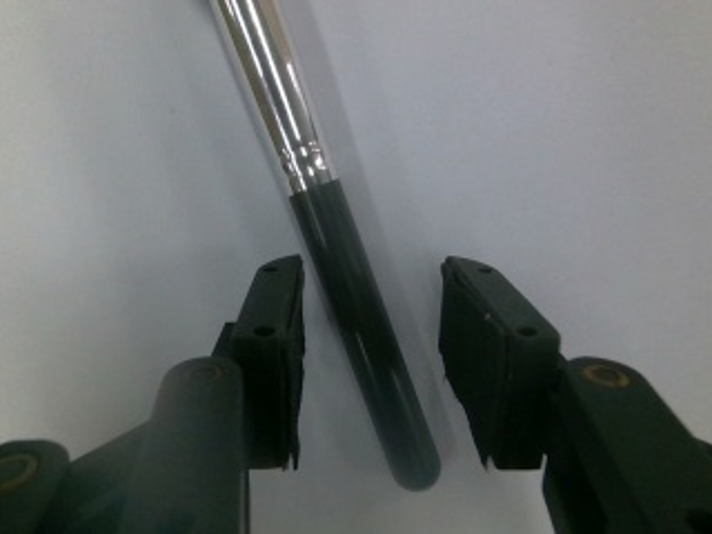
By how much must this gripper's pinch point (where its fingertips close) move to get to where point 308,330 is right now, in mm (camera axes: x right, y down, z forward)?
(-15, 9, 4)

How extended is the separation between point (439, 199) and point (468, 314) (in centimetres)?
3.8

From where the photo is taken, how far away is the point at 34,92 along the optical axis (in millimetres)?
109

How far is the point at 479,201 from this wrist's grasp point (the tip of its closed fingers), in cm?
3.4

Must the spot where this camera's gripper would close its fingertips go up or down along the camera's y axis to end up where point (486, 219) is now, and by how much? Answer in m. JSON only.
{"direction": "up", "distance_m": 0.018}

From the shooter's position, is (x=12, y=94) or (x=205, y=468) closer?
(x=205, y=468)

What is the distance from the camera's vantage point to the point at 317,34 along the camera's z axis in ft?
0.36

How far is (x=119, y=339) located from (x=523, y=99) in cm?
11.2

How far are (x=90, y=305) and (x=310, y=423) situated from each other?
0.06 metres

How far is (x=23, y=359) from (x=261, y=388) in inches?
3.37

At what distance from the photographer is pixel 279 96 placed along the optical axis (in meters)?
0.10

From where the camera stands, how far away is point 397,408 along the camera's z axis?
0.360 feet

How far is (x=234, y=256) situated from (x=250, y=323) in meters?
0.05

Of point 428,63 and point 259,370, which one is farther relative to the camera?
point 428,63

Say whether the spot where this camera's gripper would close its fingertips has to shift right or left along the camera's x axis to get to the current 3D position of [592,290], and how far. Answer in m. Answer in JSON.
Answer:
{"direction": "right", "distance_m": 0.053}

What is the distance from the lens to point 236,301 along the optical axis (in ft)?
0.38

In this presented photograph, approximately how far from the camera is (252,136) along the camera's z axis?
11.1 cm

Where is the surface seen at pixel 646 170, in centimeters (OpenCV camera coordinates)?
(6.6, -2.2, 11.3)

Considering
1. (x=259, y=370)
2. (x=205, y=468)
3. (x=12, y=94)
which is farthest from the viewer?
(x=12, y=94)

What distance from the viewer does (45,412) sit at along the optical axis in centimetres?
11.9

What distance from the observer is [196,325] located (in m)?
0.12

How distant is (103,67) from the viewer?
0.11 meters

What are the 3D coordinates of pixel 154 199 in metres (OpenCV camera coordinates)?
(-0.048, -0.016, 0.113)

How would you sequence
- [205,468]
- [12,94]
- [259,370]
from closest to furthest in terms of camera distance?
[205,468] < [259,370] < [12,94]

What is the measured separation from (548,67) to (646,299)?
0.06 metres

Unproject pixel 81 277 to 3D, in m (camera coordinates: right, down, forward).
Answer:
(-0.067, 0.002, 0.115)

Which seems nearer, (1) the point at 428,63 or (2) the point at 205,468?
(2) the point at 205,468
